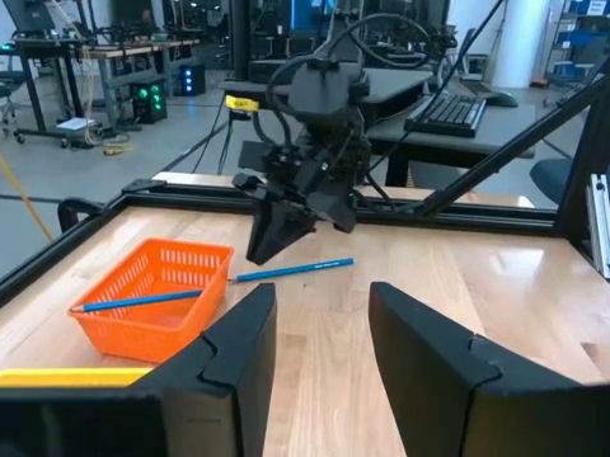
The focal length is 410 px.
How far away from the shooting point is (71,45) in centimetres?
366.5

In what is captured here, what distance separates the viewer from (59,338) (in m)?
0.41

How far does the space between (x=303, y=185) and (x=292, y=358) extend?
18.5 cm

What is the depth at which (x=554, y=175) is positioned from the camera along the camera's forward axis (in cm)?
177.3

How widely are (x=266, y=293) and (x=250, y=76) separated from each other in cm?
110.7

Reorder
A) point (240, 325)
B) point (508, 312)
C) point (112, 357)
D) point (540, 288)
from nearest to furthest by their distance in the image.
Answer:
point (240, 325) < point (112, 357) < point (508, 312) < point (540, 288)

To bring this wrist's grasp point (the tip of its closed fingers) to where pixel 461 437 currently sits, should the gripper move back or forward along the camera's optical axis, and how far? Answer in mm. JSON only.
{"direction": "back", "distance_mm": 47}

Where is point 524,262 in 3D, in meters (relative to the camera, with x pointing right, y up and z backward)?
(0.303, -0.047, -0.579)

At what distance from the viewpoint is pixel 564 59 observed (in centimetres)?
495.6

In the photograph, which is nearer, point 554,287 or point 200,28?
point 554,287

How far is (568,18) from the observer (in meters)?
4.80

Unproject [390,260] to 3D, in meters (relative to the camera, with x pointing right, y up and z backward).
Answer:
(0.117, -0.045, -0.572)

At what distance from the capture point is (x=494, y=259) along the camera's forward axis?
584 mm

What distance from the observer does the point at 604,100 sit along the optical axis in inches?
22.05

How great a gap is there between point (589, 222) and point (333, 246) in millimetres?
369

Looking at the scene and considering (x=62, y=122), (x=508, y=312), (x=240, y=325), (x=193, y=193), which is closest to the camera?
(x=240, y=325)

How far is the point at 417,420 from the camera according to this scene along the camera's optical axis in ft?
0.26

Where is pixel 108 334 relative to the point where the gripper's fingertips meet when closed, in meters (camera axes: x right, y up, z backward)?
(-0.185, -0.077, -0.256)

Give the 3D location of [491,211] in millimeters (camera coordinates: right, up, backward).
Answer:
(307, 28, -691)

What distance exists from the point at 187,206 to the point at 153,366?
36.7cm

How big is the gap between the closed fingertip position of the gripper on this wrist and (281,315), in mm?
359

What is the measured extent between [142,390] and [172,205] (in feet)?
2.32

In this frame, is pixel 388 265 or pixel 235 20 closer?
pixel 388 265

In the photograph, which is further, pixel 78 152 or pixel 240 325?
pixel 78 152

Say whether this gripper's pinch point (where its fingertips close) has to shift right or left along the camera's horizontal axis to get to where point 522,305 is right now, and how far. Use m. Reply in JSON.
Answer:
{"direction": "right", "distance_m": 0.249}

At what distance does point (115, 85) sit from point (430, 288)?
465.8 cm

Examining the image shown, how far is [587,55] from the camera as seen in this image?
4.87m
